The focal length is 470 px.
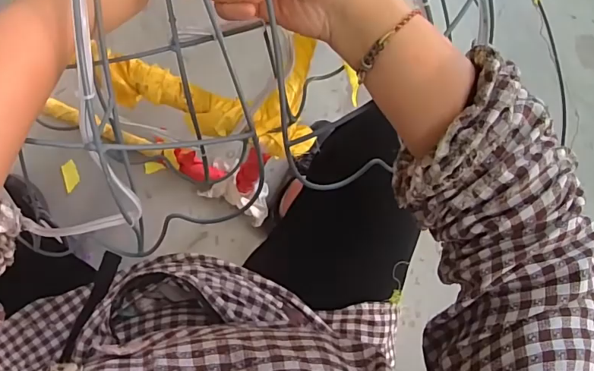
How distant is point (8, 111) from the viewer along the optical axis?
0.736 ft

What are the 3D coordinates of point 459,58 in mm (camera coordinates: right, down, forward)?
(110, -76, 285)

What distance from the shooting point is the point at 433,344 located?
0.34 m

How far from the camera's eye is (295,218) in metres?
1.65

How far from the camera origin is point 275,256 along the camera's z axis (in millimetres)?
1653

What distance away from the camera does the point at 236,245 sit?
3.232 ft

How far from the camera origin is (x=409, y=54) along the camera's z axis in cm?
27.9

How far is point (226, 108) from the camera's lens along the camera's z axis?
0.49 metres

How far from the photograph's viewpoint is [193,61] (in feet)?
3.24

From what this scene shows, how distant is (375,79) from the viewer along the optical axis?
29.9 centimetres
